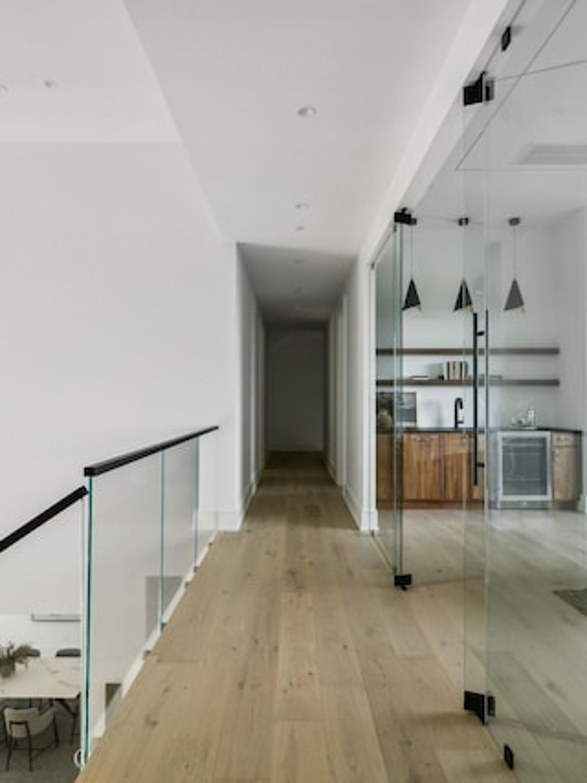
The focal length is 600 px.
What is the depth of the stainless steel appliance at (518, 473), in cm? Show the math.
Edges: (522, 430), (522, 505)
Actual span ≈ 25.3 cm
Span in pixels = 505 - 430 = 75 px
Depth = focal length * actual span / span in pixels = 600 * 25.3 / 75 = 202.4 cm
